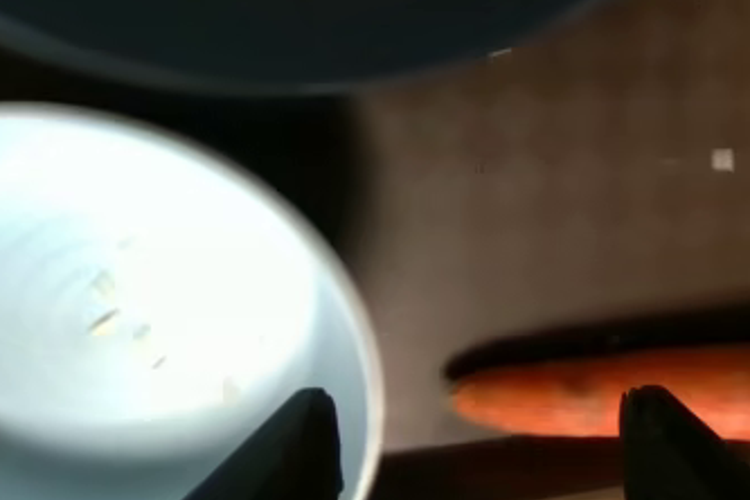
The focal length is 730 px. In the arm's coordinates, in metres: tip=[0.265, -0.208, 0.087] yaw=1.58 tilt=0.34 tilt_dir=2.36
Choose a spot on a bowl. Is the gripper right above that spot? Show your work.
Bowl: pixel (57, 300)
Spot straight below the gripper: (386, 219)
Offset right in the image ≈ -0.077 m
Offset up in the image ≈ -0.014 m
Image right, in the arm's axes = (cos(yaw), sin(yaw)) = (cos(1.58), sin(1.58)) = (-0.009, 1.000)
Image up, in the arm's axes = (-sin(yaw), cos(yaw)) = (-1.000, -0.009)
Move = offset right * image right + offset up * image up = -0.077 * (-0.009, 1.000) + (-0.014) * (-1.000, -0.009) = (0.015, -0.077) m
Goal = tip + move = (0.265, -0.208) + (0.015, -0.077) = (0.280, -0.285) m
Length of the move = sqrt(0.015^2 + (-0.077)^2) = 0.078 m
Lined up (within 0.02 m)? 0.078 >= 0.02, so no
